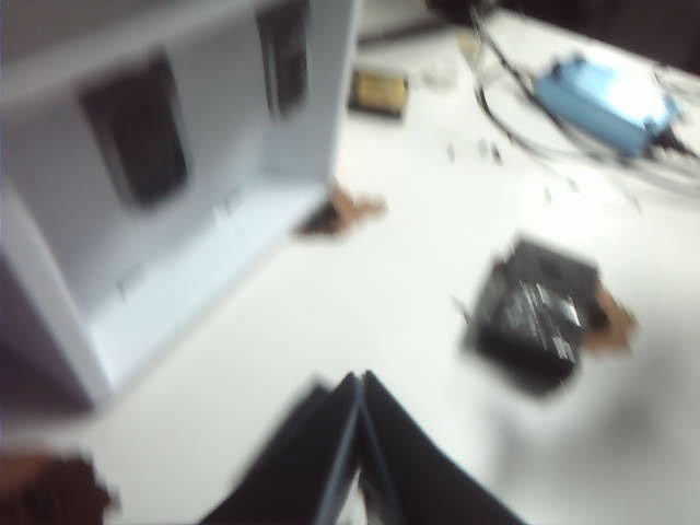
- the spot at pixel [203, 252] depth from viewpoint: 37.0 cm
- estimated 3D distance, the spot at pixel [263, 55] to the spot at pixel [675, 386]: 36.9 cm
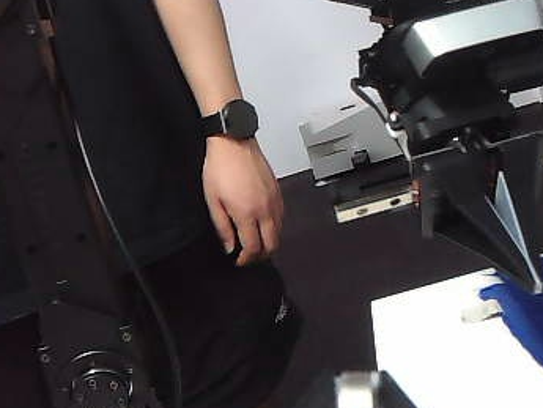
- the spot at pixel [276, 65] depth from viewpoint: 375.0 cm
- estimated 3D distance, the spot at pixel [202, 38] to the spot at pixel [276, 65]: 305.2 cm
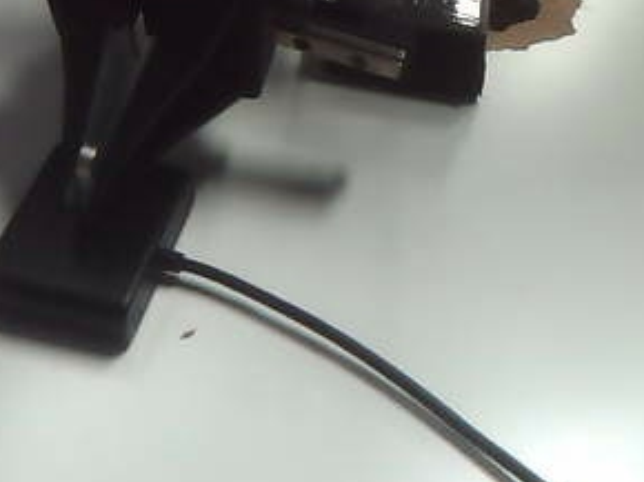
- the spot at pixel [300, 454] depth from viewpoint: 30.9 cm
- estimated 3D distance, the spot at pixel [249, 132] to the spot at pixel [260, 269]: 7.2 cm
